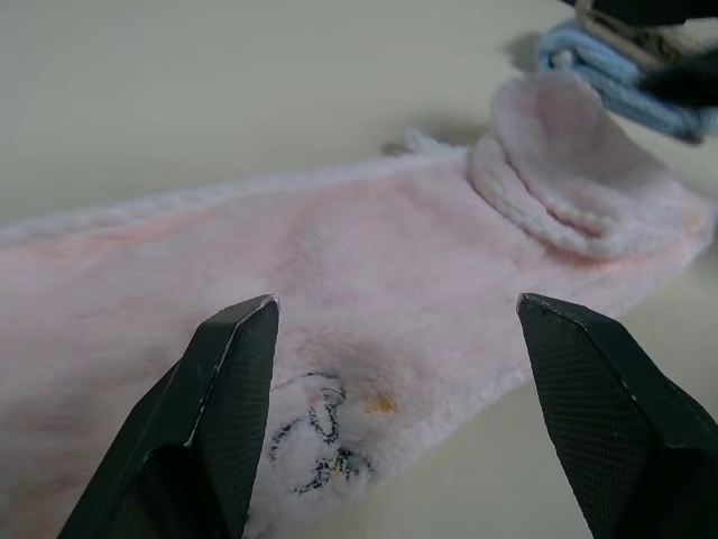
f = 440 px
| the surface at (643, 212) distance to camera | 8 inches |
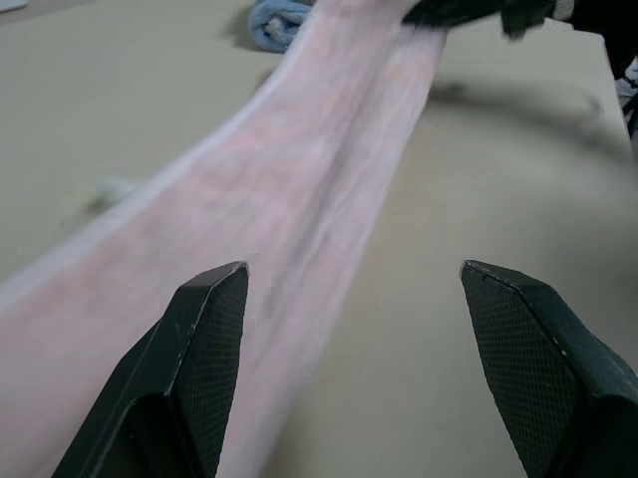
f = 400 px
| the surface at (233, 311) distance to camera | 4 inches |
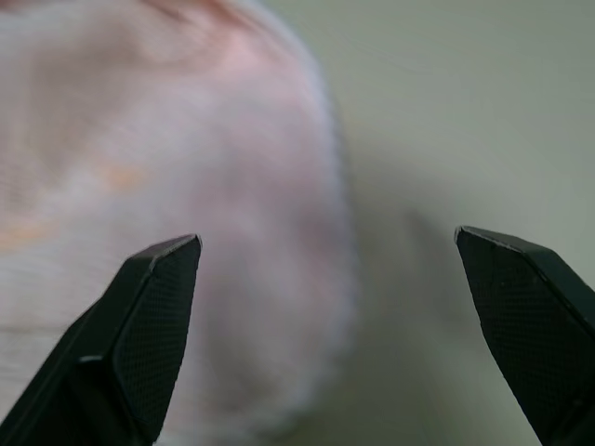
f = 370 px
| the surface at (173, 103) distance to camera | 6 inches |
